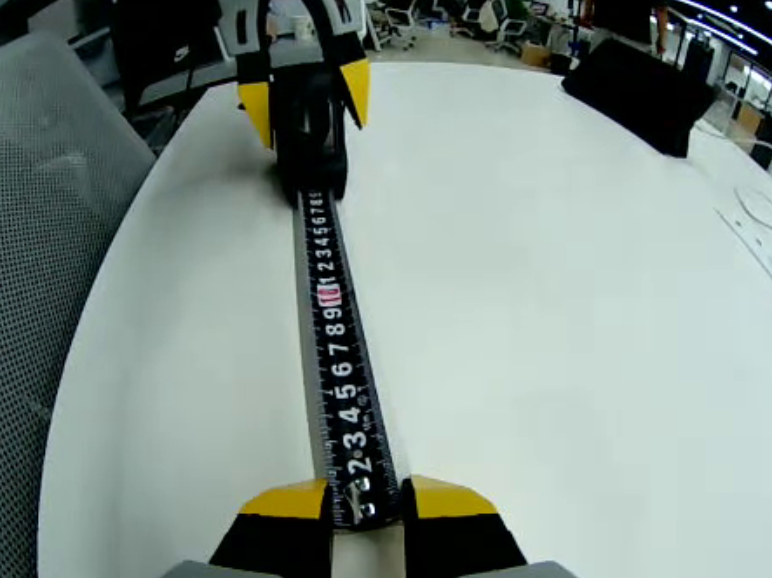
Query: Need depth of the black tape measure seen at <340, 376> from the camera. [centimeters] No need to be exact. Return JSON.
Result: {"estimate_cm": 15}
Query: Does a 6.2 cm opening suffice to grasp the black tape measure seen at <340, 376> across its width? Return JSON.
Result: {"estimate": true}
